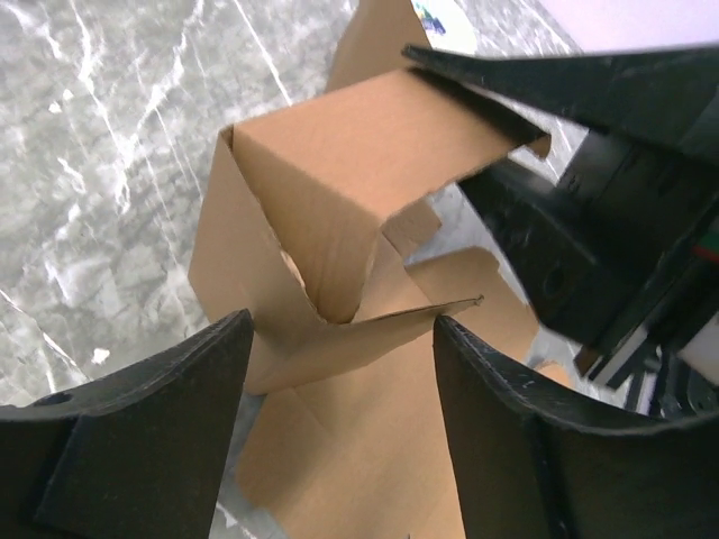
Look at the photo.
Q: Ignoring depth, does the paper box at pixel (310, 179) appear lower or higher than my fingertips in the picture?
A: In the picture, the paper box at pixel (310, 179) appears higher than the fingertips.
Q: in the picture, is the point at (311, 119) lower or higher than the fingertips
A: The point at (311, 119) is higher in the picture.
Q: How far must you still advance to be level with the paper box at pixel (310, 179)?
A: About 0.8 centimeters, forward only.
